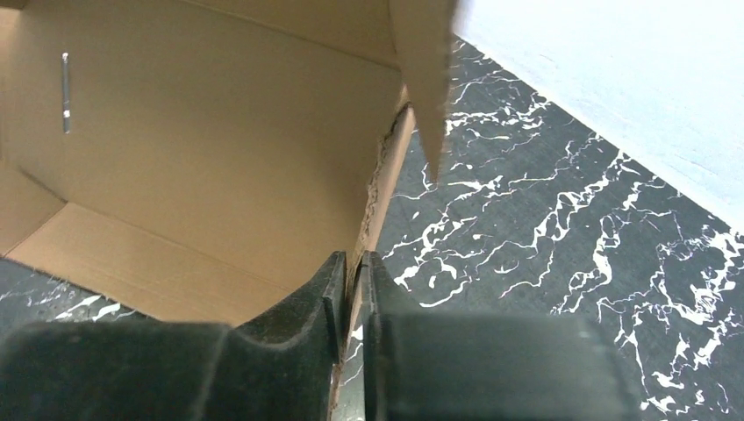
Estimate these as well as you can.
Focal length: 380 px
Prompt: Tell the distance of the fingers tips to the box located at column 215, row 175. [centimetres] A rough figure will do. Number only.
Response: 15

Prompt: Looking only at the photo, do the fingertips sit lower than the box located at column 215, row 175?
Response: yes

